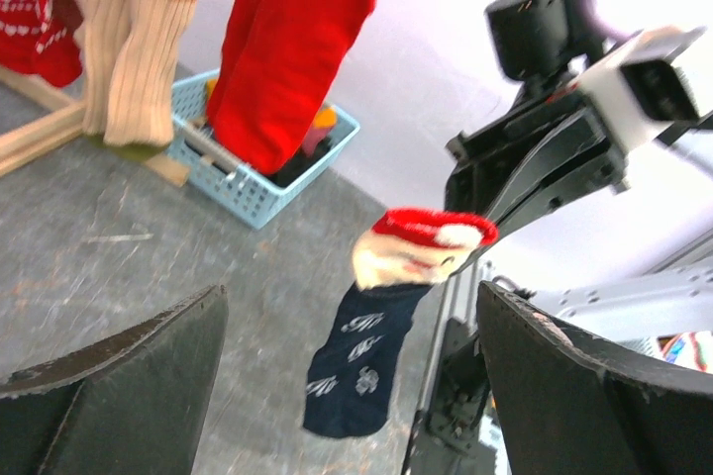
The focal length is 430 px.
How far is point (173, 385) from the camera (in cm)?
10.4
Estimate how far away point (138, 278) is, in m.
0.44
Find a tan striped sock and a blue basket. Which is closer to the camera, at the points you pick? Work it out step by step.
Tan striped sock: pixel (141, 74), depth ≈ 40.2 cm
Blue basket: pixel (231, 183), depth ≈ 53.8 cm
Compare the depths: 40.2 < 53.8
Closer: tan striped sock
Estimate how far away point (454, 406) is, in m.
0.53
